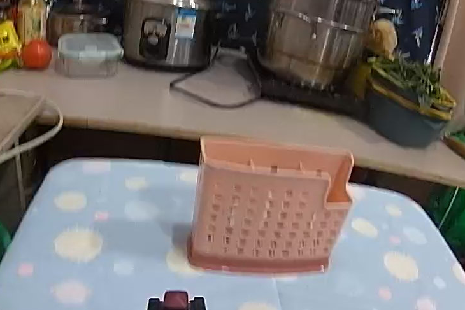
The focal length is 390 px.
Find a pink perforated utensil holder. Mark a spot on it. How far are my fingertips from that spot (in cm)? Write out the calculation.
Where the fingertips would meet: pixel (175, 308), depth: about 13.1 cm
Pink perforated utensil holder: pixel (272, 205), depth: about 41.9 cm
Ahead = object depth - fingertip depth = 41.9 - 13.1 = 28.8 cm
Right of the fingertips: about 10.4 cm
Down from the fingertips: about -3.6 cm
Straight-line distance = sqrt(ahead^2 + right^2 + down^2) = sqrt(28.8^2 + 10.4^2 + (-3.6)^2) = 30.8 cm
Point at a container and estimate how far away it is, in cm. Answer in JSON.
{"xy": [85, 53], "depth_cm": 81.7}
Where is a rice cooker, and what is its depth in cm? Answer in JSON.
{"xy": [169, 30], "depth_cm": 86.9}
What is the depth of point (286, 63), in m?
0.859
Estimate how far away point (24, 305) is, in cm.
39.7
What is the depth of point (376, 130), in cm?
85.7
